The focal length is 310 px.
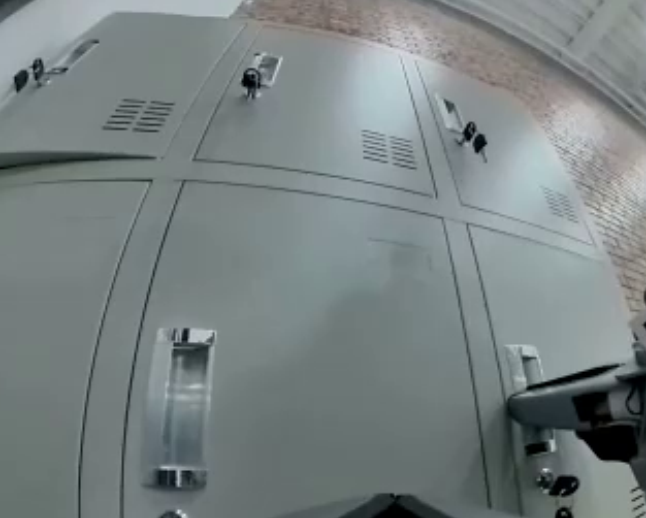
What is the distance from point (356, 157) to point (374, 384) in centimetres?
25.1

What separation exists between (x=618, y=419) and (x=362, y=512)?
182 mm

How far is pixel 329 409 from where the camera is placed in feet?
0.636

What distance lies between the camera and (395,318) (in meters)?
0.244

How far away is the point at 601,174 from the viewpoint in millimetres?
1536

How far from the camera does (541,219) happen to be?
0.372 metres

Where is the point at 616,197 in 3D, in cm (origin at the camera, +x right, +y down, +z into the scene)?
(172.5, -49.3, 143.3)

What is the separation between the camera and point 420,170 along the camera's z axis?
366 mm

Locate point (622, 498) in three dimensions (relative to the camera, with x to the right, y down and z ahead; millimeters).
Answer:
(299, 227, 160)

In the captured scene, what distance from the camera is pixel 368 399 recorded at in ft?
0.662

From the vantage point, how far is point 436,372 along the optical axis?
221mm

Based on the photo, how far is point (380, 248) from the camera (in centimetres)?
28.4

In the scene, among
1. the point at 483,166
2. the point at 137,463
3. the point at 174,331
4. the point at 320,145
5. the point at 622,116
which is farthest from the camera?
the point at 622,116

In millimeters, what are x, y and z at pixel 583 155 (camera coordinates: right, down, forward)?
(1586, -760, 1593)

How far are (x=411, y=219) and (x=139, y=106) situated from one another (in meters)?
0.336

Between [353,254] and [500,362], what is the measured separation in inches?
6.44

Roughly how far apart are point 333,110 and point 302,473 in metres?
0.402

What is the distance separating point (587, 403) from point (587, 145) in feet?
8.015

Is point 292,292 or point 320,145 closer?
point 292,292

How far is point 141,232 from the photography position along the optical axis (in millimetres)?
254

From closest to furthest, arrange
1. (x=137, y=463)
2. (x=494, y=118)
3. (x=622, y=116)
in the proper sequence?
1. (x=137, y=463)
2. (x=494, y=118)
3. (x=622, y=116)

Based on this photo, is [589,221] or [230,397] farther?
[589,221]

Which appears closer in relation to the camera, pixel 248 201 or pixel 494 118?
pixel 248 201
